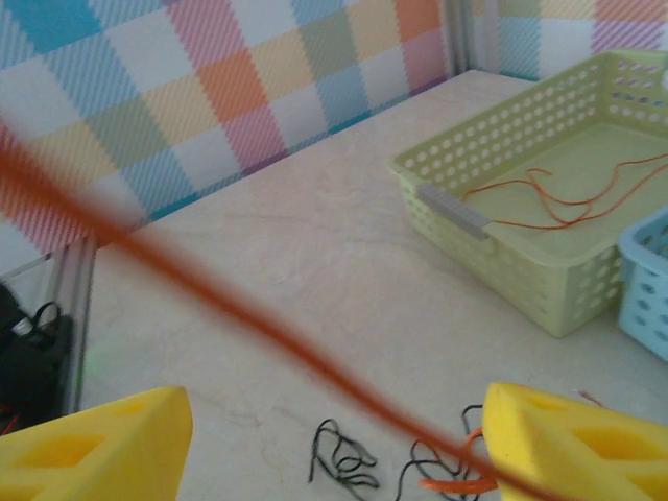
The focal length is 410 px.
Is it the yellow-green basket @ 522,283 or the spot at pixel 509,101 that's closer to the camera? Reply in plain English.
Answer:
Closer: the yellow-green basket @ 522,283
Is it the spot at pixel 156,190 or the spot at pixel 533,249 that's closer to the camera? Reply in plain English.
Answer:
Closer: the spot at pixel 533,249
Is it the spot at pixel 373,232 or the spot at pixel 623,462 that's closer to the camera? Reply in plain English.
Answer:
Closer: the spot at pixel 623,462
Is it the spot at pixel 472,160 or the spot at pixel 611,458 that's closer to the camera? Reply in plain English.
Answer:
Closer: the spot at pixel 611,458
How far apart are the spot at pixel 611,458 and the spot at pixel 373,232 in real space, point to point? Reply in plain English.
Answer:
About 38.6 cm, straight-line.
Next, the distance between the spot at pixel 156,190 and the yellow-green basket @ 522,283. Reply in plain English.
Answer:
58.3 cm or so.
